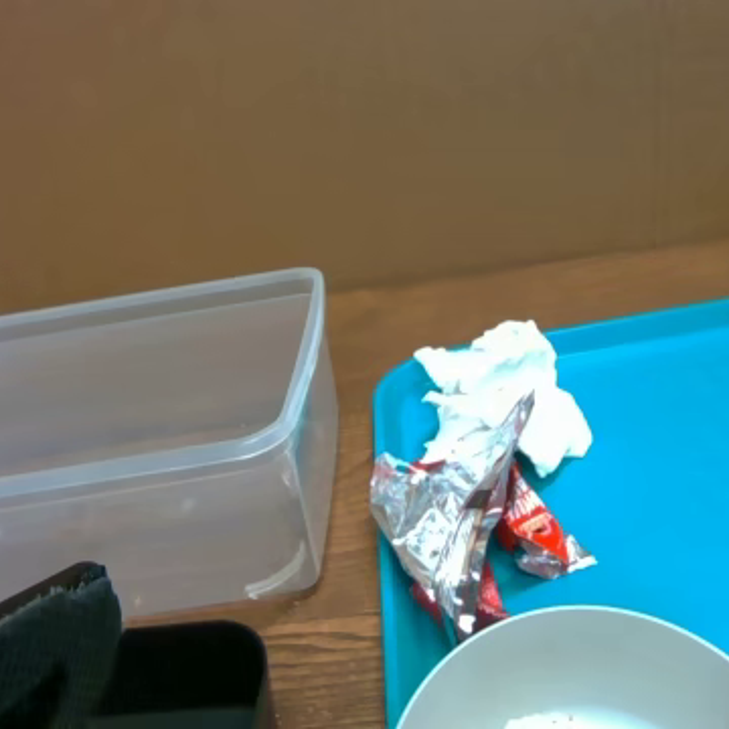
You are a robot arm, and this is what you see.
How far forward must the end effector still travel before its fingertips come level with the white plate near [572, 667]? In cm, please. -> That'd be 8.9 cm.
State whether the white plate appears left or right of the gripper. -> It's right for the white plate.
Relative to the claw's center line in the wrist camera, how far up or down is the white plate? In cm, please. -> Estimate: 12.2 cm down.
